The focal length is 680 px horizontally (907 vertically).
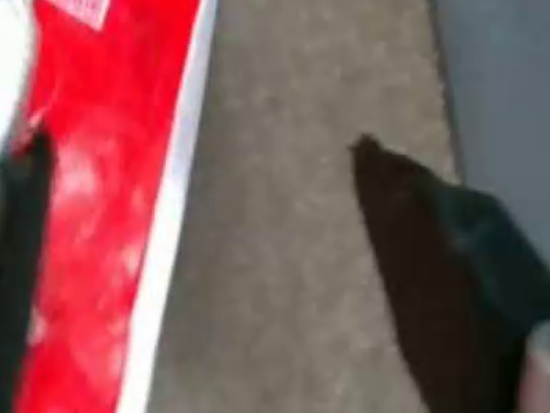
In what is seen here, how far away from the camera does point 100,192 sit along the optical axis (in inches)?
6.53

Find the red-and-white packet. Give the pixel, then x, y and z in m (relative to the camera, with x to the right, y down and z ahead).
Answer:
(100, 145), at (-0.045, -0.012, 0.167)

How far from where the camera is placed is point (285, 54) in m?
0.221

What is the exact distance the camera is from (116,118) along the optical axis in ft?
0.557

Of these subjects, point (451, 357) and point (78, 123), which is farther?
point (78, 123)

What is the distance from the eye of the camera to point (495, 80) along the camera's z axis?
0.763 feet

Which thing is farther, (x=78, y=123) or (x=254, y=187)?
(x=254, y=187)

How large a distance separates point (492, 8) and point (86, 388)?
0.154 metres

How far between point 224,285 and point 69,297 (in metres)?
0.058

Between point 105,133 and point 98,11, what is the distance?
0.078 ft

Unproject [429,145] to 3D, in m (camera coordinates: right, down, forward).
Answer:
(0.053, -0.017, 0.252)

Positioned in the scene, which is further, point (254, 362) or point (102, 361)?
point (254, 362)

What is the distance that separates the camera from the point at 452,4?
9.63 inches

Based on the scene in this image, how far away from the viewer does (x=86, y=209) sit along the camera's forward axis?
0.536 feet

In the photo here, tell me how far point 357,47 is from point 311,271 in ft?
0.197

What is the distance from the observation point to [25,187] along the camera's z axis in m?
0.107

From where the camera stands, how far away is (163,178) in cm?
17.7

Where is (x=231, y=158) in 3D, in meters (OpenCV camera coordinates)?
(-0.014, -0.011, 0.209)
